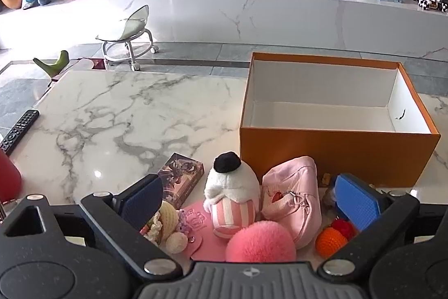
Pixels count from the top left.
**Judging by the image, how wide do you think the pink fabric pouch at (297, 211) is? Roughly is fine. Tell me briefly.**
Approximately 72 millimetres.

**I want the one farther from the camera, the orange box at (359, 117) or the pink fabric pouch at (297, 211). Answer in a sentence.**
The orange box, it's more distant.

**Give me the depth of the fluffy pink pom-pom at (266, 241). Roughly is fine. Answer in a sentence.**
It's roughly 309 millimetres from the lens.

